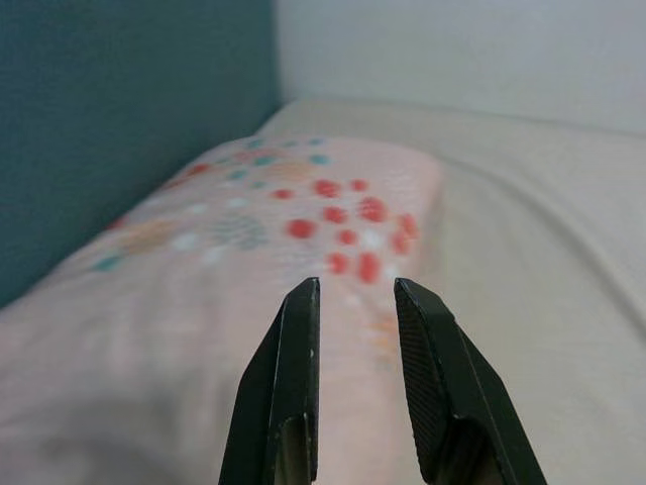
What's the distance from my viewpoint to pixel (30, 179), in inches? 14.6 in
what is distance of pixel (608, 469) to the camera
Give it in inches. 13.9 in
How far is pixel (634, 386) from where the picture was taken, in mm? 405 mm
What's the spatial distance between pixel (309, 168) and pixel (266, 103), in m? 0.389 m
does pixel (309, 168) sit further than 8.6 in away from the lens Yes
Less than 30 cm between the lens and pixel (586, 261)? No
